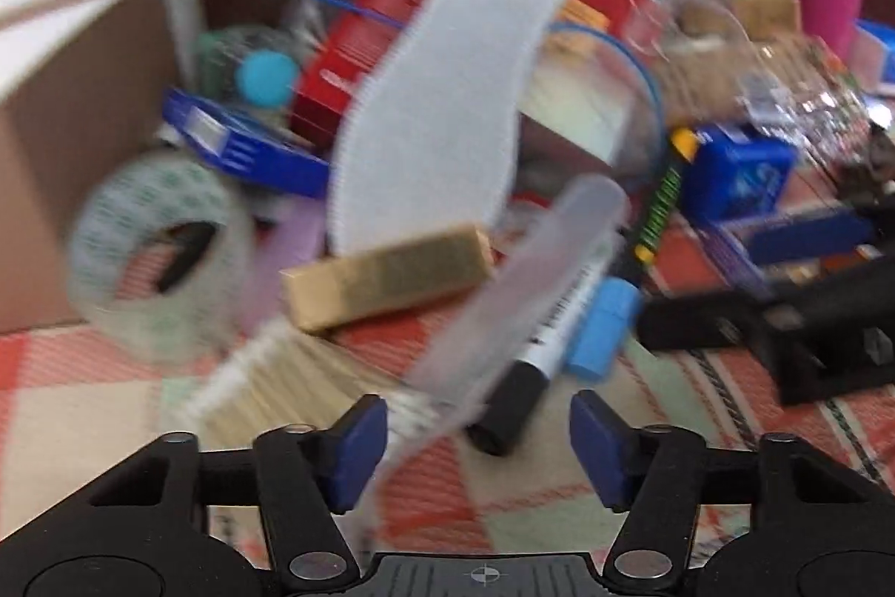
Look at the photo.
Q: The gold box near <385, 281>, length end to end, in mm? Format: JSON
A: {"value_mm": 84}
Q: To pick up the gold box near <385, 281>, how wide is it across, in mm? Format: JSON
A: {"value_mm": 27}
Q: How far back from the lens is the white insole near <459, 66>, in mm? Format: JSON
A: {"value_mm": 236}
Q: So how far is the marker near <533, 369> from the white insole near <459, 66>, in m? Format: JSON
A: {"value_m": 0.14}
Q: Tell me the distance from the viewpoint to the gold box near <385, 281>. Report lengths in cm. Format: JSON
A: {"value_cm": 21}
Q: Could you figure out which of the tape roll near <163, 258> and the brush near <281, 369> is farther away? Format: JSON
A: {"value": "tape roll"}
